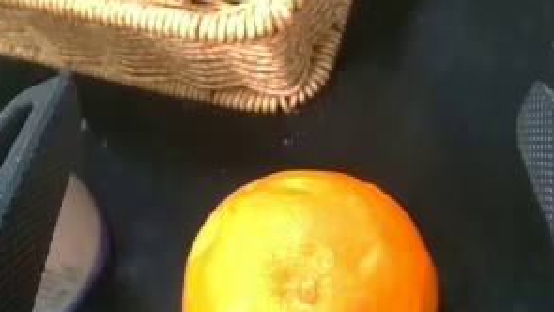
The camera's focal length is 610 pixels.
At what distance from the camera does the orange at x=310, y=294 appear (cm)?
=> It's about 15.2 cm away.
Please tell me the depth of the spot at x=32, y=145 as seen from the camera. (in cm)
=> I'd estimate 10.1 cm.
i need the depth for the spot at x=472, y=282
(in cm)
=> Its depth is about 20.9 cm.
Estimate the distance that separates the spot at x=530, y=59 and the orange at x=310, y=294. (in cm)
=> roughly 13.4 cm
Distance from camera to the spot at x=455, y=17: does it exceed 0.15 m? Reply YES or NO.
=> YES
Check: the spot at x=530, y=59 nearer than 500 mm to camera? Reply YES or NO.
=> YES
